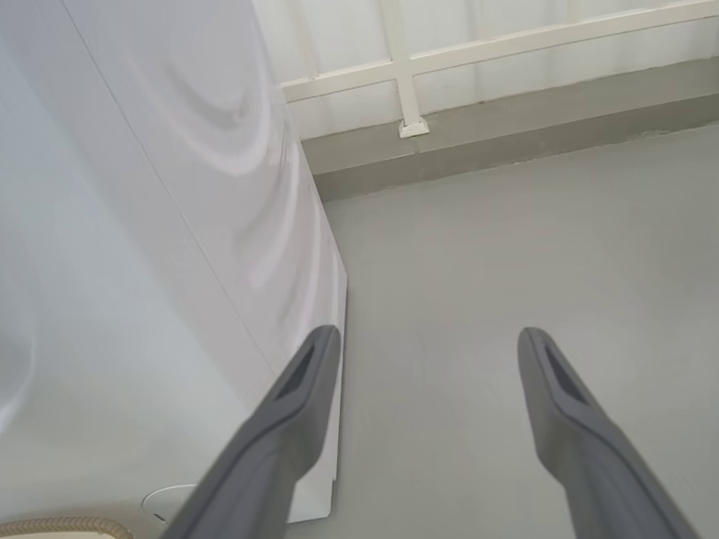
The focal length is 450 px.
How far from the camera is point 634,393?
19.76 inches

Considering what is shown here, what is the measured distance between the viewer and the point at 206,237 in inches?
13.53

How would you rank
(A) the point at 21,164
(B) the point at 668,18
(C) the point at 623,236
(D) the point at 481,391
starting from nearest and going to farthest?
(A) the point at 21,164, (D) the point at 481,391, (C) the point at 623,236, (B) the point at 668,18

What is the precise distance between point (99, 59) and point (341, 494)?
0.470 metres

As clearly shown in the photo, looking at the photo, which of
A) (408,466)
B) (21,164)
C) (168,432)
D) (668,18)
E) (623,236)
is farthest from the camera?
(668,18)

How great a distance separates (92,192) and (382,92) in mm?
1062

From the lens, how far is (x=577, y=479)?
2.73 inches

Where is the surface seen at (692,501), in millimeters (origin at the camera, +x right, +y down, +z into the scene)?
(328, 229, 388)

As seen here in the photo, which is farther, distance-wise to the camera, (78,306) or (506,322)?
(506,322)

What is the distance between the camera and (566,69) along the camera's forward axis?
45.90 inches

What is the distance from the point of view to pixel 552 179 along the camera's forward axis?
37.61 inches

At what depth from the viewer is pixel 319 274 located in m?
0.645

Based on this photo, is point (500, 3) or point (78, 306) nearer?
point (78, 306)

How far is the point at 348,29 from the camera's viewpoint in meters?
1.100

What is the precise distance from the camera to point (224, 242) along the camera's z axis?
1.223 ft

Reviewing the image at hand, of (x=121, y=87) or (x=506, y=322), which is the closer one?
(x=121, y=87)

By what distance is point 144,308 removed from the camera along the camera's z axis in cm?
29.6

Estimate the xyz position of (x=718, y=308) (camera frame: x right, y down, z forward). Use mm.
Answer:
(497, 52, 563)

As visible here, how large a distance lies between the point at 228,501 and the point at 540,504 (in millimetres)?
477

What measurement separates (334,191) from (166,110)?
32.36 inches

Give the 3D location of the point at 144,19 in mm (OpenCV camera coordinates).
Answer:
(-139, -162, 323)

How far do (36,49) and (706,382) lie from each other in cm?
66.1

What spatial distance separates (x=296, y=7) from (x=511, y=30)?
0.504 metres
